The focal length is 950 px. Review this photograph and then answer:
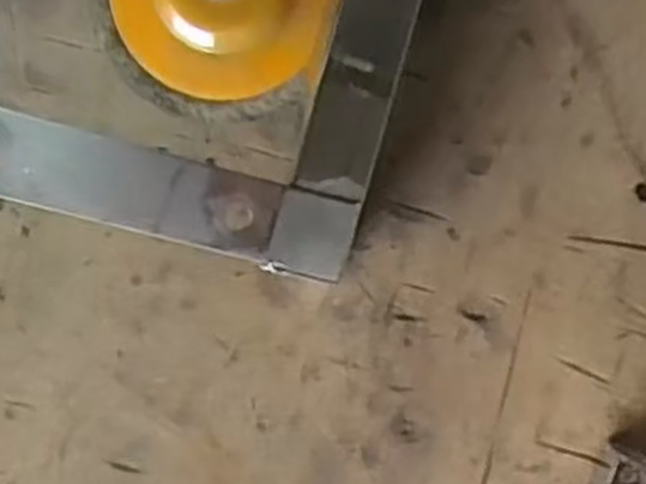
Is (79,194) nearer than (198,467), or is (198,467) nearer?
(79,194)

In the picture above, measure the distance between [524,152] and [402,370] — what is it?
0.282ft

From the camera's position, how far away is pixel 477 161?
32.7 centimetres

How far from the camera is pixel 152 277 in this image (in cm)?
34.1

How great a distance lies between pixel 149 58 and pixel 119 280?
0.260ft

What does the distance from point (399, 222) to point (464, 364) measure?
5.3 cm

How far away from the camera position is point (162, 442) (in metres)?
0.338

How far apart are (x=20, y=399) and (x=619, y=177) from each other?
0.224m

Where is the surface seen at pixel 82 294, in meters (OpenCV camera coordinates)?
(-0.086, 0.019, 0.344)

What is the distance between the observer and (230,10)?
324 mm

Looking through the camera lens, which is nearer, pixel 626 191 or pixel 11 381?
pixel 626 191

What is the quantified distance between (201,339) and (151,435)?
38 millimetres

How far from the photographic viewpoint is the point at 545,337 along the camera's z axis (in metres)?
0.321

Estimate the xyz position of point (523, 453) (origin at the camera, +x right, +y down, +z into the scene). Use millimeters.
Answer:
(67, 71, 319)

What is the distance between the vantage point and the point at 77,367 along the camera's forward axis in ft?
1.129

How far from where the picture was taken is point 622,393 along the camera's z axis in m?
0.315

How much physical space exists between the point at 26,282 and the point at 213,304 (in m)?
0.070

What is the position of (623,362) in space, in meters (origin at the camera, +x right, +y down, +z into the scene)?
(0.101, 0.040, 0.316)

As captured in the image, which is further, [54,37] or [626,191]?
[54,37]

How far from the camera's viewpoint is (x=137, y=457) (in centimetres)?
33.9

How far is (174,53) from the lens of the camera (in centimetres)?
32.6
